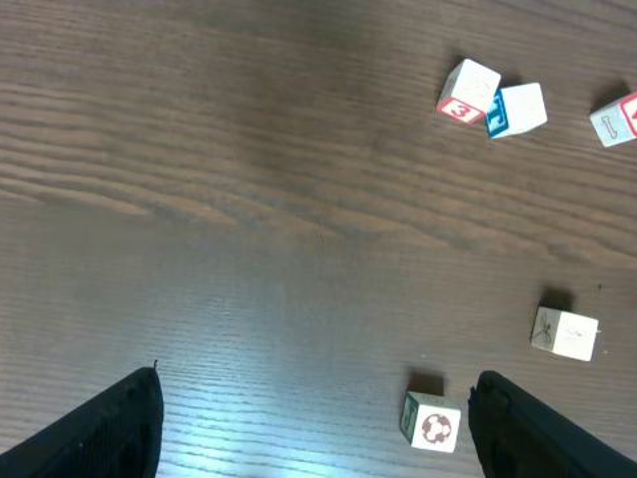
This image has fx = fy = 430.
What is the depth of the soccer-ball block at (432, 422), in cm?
29.2
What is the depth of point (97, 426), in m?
0.07
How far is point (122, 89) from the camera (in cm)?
30.5
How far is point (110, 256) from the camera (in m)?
0.30
